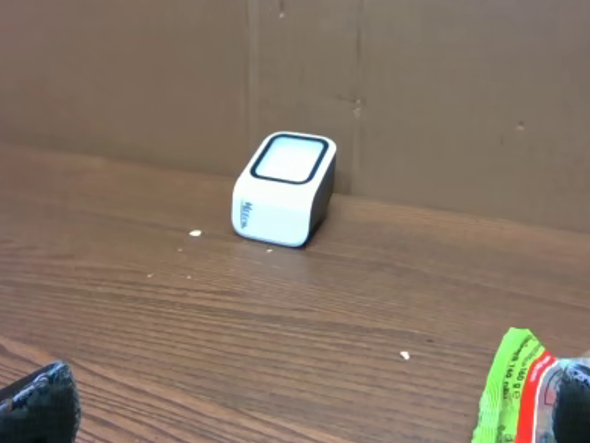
How far is the surface at 271,215 from me, looking through this camera?
a: 0.884 metres
b: 0.518 metres
Answer: b
The surface at 491,87 — depth?
a: 0.542 metres
b: 1.953 metres
c: 1.029 metres
d: 0.286 metres
Answer: a
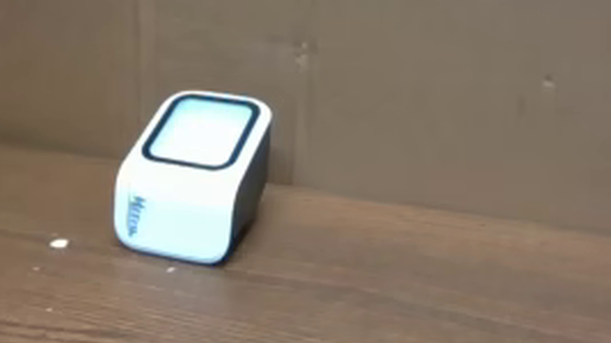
How far is the surface at 509,270 from me, looking through this camera?
a: 0.808 metres
b: 1.809 metres
c: 1.209 metres
d: 0.540 metres
Answer: d
The surface at 381,216 — depth?
a: 0.613 metres
b: 1.073 metres
c: 1.876 metres
Answer: a
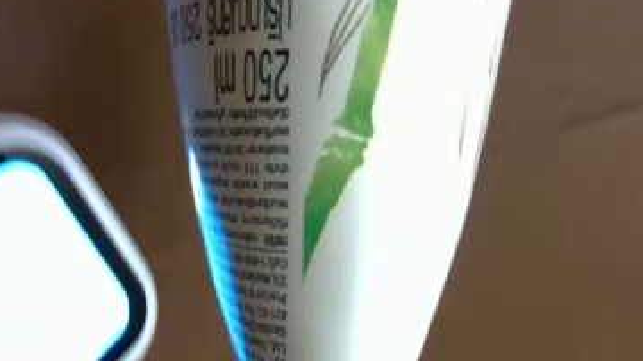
How far is the surface at 108,310 from me, looking through this camera?
a: 0.175 metres
b: 0.107 metres
Answer: a
The surface at 125,256 — depth?
a: 0.336 metres
b: 0.182 metres
Answer: b
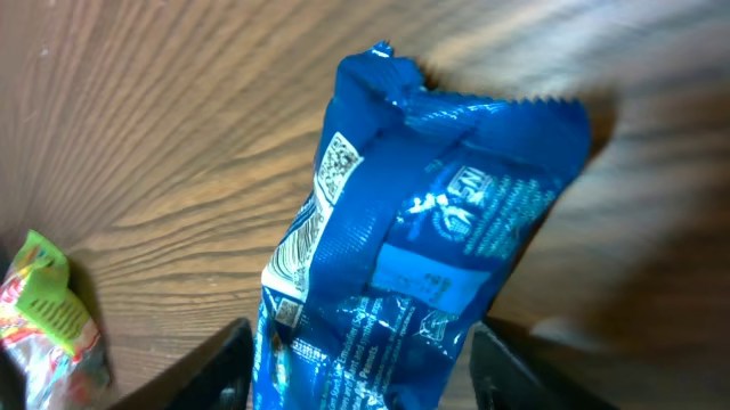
How far is the surface at 103,239 from me, looking through this camera?
a: 0.117 metres
b: 0.239 metres
Answer: b
The surface at 664,84 — depth?
a: 0.099 metres
b: 0.066 metres
c: 0.044 metres
d: 0.029 metres
Answer: b
